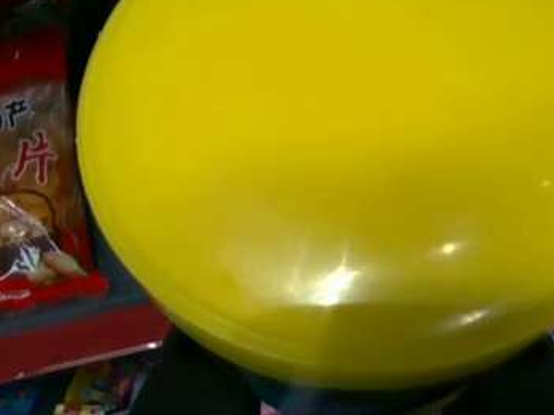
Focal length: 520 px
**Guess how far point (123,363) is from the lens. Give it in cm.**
around 85.6 cm

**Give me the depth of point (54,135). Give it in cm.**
around 47.3 cm

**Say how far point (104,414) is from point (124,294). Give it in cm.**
around 45.0 cm

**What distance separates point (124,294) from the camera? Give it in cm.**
around 41.9 cm

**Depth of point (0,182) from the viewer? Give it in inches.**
around 17.6 in

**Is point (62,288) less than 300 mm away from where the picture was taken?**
no

